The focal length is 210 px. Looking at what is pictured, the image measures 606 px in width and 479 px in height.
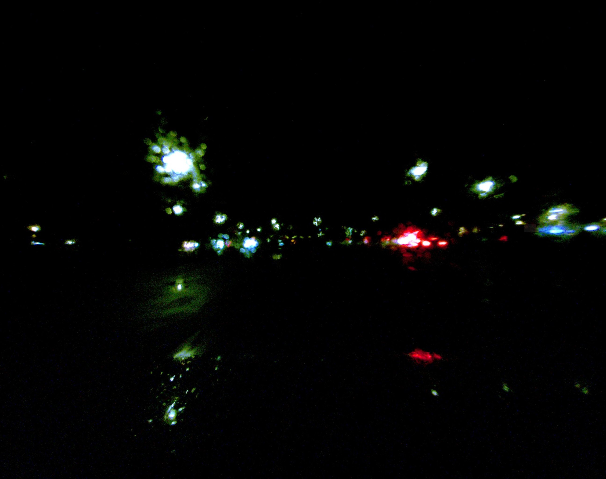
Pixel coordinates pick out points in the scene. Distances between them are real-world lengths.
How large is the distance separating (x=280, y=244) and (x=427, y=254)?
29.5 meters

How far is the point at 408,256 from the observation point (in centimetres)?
963

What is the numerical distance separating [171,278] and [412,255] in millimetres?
10908

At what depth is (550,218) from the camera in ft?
193

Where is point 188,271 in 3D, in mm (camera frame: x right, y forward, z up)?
(-6226, 11421, -1612)

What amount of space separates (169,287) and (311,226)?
56.1m

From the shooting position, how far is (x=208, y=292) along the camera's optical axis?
6.96 metres

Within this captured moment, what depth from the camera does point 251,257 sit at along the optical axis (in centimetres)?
2049

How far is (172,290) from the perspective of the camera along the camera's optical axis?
7183mm

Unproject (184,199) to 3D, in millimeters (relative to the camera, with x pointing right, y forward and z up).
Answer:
(-16153, 28622, 5709)

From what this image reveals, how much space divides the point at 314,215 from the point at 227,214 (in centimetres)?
4381

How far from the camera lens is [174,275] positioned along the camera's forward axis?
34.1 ft

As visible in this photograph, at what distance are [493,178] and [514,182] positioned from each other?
3.77 ft

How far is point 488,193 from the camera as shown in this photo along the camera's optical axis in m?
14.3

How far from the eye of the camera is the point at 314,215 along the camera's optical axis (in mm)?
61929

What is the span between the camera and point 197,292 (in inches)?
269

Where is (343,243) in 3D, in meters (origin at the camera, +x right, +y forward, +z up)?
(6.71, 36.03, -0.32)

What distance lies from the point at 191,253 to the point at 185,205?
5894mm
